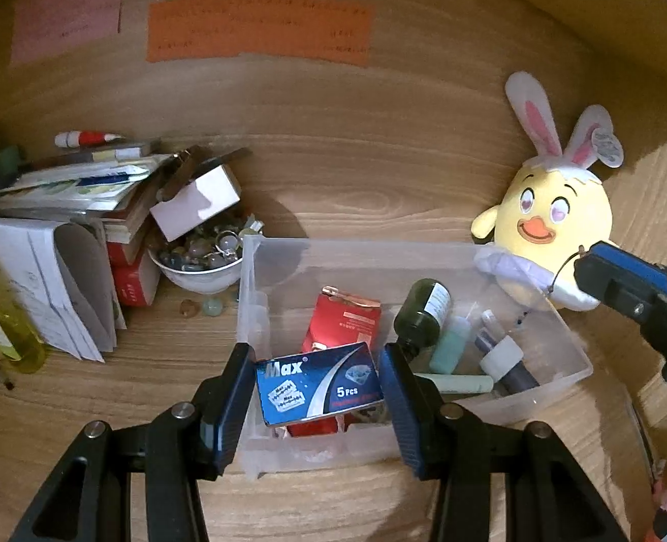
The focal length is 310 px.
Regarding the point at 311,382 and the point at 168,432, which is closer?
the point at 168,432

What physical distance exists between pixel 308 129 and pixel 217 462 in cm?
29.2

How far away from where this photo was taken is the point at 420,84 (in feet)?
0.896

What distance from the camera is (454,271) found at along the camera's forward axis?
0.301 m

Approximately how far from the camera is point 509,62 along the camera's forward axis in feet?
0.853

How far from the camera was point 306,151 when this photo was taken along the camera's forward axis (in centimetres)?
30.1

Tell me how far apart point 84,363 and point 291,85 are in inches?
12.45

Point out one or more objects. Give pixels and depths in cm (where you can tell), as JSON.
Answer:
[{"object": "pink note", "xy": [66, 14]}, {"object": "orange note", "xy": [260, 30], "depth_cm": 21.3}, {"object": "counter", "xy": [318, 518], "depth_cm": 15.2}]

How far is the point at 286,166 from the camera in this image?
307mm

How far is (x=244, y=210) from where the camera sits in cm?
29.8

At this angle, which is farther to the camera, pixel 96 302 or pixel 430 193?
pixel 430 193

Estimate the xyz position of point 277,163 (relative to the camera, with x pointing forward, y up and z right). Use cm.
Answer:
(30.3, 11.0, -5.7)

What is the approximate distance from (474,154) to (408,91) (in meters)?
0.119

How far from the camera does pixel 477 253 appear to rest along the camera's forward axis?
0.290 metres

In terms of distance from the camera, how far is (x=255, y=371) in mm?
115

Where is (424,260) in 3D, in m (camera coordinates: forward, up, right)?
(0.282, 0.010, 0.085)

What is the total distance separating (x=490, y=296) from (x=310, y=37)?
0.321 metres

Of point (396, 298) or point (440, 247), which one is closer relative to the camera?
point (440, 247)
